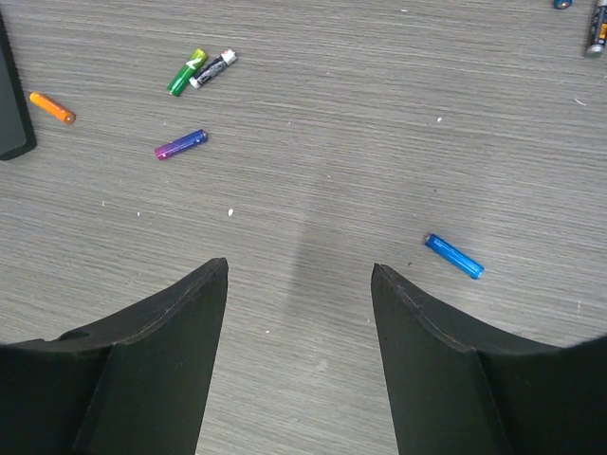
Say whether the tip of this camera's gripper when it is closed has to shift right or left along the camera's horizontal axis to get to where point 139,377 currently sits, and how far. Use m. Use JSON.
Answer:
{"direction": "left", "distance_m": 0.030}

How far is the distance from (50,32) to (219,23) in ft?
0.530

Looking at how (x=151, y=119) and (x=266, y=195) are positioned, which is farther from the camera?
(x=151, y=119)

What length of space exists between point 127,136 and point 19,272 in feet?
0.502

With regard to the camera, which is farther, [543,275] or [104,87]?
[104,87]

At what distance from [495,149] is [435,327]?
224 mm

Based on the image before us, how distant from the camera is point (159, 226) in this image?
302 millimetres

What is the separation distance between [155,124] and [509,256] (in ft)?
0.962

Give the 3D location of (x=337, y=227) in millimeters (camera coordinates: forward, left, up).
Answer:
(278, -24, -1)

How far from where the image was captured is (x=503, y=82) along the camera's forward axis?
266 millimetres

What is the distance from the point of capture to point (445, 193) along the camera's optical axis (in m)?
0.267

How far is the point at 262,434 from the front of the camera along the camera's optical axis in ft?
0.908

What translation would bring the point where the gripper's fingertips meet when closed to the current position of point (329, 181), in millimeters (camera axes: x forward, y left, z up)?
(132, -21, 53)

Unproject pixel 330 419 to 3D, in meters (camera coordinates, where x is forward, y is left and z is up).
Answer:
(0.269, -0.019, -0.140)

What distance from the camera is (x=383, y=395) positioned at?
265 millimetres

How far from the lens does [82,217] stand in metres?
0.314

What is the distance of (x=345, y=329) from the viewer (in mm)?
272

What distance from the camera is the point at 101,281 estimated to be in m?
0.307

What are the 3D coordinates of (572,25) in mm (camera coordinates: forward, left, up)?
(261, -190, 144)

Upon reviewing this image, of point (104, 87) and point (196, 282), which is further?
point (104, 87)

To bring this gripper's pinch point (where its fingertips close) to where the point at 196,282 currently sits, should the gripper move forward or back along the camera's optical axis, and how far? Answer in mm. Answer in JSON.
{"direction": "back", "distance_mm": 32}

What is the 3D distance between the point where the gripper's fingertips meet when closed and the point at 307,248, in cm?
13.1

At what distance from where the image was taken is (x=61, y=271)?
0.314 meters

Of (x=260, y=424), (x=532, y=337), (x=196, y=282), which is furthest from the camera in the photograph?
(x=260, y=424)

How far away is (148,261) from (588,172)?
1.091 ft

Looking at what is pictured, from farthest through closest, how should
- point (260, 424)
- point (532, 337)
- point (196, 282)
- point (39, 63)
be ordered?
point (39, 63), point (260, 424), point (532, 337), point (196, 282)

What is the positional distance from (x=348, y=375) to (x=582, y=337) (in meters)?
0.160
